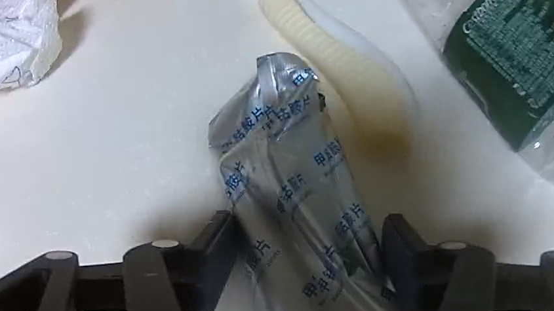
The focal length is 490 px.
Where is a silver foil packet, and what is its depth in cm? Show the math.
Pixel: (315, 268)
Edge pixels: (250, 243), (360, 202)
Span in pixels = sqrt((360 - 250)**2 + (243 - 202)**2) = 117 px
Real span ~ 3.5 cm
Distance = focal length * real span / span in pixels = 490 * 3.5 / 117 = 14.7 cm
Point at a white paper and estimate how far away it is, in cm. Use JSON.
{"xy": [4, 40], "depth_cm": 18.3}
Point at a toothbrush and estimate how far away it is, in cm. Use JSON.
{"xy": [376, 94], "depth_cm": 19.1}
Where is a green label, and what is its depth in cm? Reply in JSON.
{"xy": [511, 50], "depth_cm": 17.5}
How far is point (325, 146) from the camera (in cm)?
15.0
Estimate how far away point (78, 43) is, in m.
0.22
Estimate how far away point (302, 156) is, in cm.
14.7
